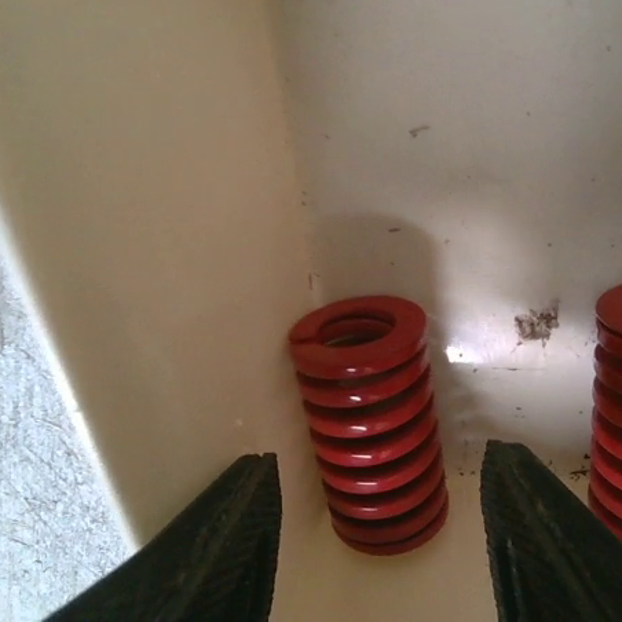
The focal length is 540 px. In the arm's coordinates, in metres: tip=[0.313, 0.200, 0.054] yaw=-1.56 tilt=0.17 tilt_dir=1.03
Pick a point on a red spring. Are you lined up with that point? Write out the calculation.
Red spring: at (359, 357)
Where the gripper would land: (383, 420)
Gap right in the picture ≈ -0.005 m
Gap up in the picture ≈ 0.014 m
Picture right, in the arm's axes = (cos(yaw), sin(yaw)) = (cos(-1.56), sin(-1.56)) = (0.011, -1.000)
Picture up, in the arm's axes = (-sin(yaw), cos(yaw)) = (1.000, 0.011)
Move = gap right × picture right + gap up × picture up = -0.005 × (0.011, -1.000) + 0.014 × (1.000, 0.011) = (0.014, 0.005) m
Goal = tip + move = (0.313, 0.200) + (0.014, 0.005) = (0.327, 0.205) m
Distance to move = √(0.014² + 0.005²) = 0.015 m
Lined up (within 0.02 m)? 0.015 < 0.02, so yes
